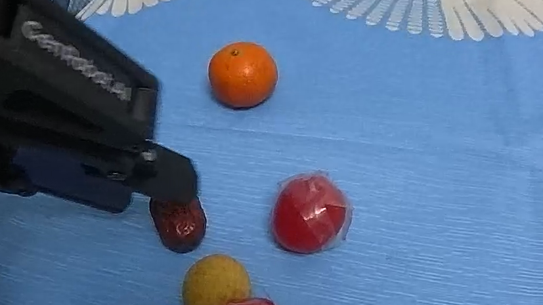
**Question:** How wide do my fingers need to spread to hold the small orange fruit at (241,72)?
**Answer:** 0.038 m

**Question:** Which is the more faraway one, the small orange fruit at (241,72) or the dark red date?
**Answer:** the small orange fruit

**Question:** Estimate the distance from the camera to the tan round fruit at (215,283).
**Answer:** 0.183 m

